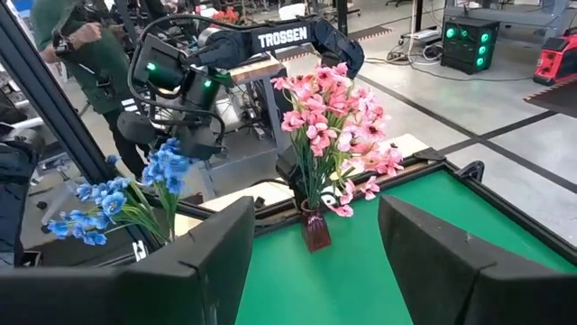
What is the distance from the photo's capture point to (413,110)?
2651 mm

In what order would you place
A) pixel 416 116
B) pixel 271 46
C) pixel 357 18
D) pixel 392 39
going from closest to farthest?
pixel 271 46
pixel 416 116
pixel 392 39
pixel 357 18

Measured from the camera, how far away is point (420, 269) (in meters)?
0.080

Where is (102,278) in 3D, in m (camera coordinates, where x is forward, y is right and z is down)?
(0.036, -0.023, 0.015)

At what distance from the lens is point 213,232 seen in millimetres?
75

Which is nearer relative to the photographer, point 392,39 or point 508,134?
point 508,134

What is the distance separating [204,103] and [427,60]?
12.056 feet

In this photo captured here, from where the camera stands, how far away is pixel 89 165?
48.5cm

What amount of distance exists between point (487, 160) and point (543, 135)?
0.501m

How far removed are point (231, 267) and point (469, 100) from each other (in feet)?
10.090

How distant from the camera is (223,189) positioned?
6.806 ft

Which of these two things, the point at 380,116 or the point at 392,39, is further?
the point at 392,39

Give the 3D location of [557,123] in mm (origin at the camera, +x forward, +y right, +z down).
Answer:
(2121, 1972, -269)

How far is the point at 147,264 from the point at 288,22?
1.653ft

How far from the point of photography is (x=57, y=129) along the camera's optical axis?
44.8 cm

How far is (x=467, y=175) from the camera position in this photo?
0.691 m

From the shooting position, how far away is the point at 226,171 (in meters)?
2.033
